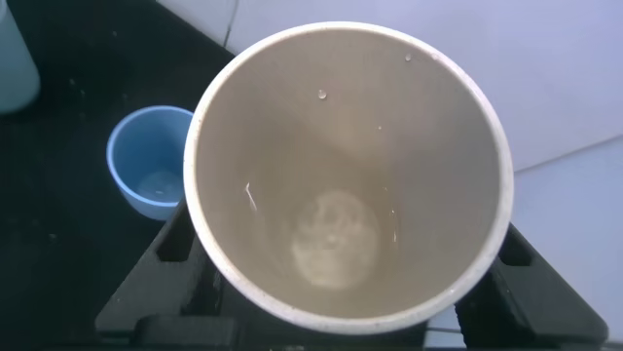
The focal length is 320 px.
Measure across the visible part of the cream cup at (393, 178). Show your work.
True size ≈ 7.5 cm
Edge pixels: (185, 178), (512, 178)
Apparent size = 512 - 185 = 327 px
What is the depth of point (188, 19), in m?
0.399
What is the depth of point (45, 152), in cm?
28.2
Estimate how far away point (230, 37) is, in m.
0.399
